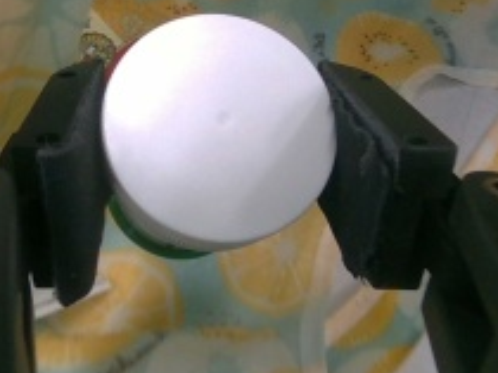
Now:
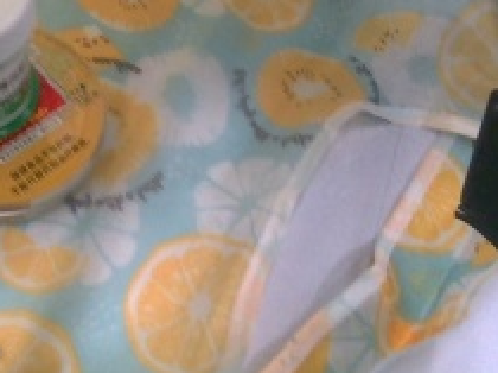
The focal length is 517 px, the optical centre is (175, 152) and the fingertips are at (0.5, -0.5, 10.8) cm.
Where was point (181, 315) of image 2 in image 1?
[268, 258]
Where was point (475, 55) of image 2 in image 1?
out of view
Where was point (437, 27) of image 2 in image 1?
out of view
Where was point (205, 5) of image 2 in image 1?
out of view
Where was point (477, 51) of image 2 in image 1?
out of view
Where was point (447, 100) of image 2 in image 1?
out of view
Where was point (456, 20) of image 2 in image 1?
out of view
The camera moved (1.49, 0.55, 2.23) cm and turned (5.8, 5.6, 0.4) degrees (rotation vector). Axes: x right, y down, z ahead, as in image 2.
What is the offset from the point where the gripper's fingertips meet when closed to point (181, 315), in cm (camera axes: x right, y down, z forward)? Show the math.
Same point in image 1: (268, 258)
Lens distortion: small
With the camera's turn undone = (268, 258) rotated by (-5.8, -5.6, -0.4) degrees = (219, 312)
Parallax in x = 219 - 181 = 38 px
Pixels from centre = 219 - 175 = 44 px
Depth = (focal length * move right - pixels from centre * move ahead) / parallax = (517 * 1.49 - 44 * 2.23) / 38 = (770.33 - 98.12) / 38 = 672.21 / 38 = 17.7 cm
Right of the camera = (x - centre x) * depth / focal length = (181 - 175) * 17.7 / 517 = 0.2 cm
Down from the camera = (y - centre y) * depth / focal length = (315 - 152) * 17.7 / 517 = 5.6 cm
From the fingertips = (right, down, depth) - fingertips = (0.2, 5.6, 17.7) - (0.5, -0.5, 10.8) = (-0.3, 6.1, 6.9) cm
Would closing now pinch that exact spot? no
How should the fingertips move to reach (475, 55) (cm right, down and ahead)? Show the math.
Same point in image 1: out of view, so can't triangulate
Depth ~ 22.5 cm
Right of the camera = (x - centre x) * depth / focal length = (475 - 175) * 22.5 / 517 = 13.1 cm
Down from the camera = (y - centre y) * depth / focal length = (55 - 152) * 22.5 / 517 = -4.2 cm
From the fingertips = (right, down, depth) - fingertips = (13.1, -4.2, 22.5) - (0.5, -0.5, 10.8) = (12.6, -3.7, 11.7) cm
Would closing now pinch that exact spot? no
